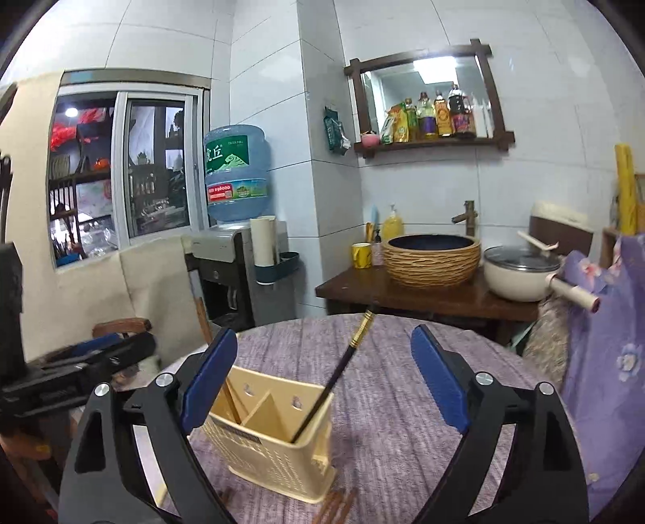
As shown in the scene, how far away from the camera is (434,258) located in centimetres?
68.7

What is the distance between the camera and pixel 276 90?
2.853ft

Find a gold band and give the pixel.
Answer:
(362, 329)

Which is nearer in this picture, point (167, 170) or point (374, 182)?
point (167, 170)

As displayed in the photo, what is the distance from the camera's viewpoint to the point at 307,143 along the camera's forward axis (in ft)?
2.830

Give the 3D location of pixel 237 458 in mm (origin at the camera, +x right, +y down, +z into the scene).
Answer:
(-92, 211, 189)

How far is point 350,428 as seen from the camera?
298mm

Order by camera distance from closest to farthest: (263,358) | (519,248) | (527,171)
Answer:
(263,358) → (519,248) → (527,171)

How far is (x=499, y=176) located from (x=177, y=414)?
118.3 cm

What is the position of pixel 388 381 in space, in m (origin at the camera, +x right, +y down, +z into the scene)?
(0.115, 0.213, 0.392)

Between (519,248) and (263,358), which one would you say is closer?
(263,358)

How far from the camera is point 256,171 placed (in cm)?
88.2

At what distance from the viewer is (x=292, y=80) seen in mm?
819

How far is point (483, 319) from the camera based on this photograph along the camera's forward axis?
61.9 cm

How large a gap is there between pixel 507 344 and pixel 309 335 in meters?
0.621

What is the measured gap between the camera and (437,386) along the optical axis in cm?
8.2

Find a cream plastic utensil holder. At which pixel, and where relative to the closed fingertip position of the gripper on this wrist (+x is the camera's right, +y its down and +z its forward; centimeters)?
(274, 448), offset (-3.8, 10.6, 1.8)

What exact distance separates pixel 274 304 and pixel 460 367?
94.9 cm

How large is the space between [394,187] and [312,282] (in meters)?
0.588
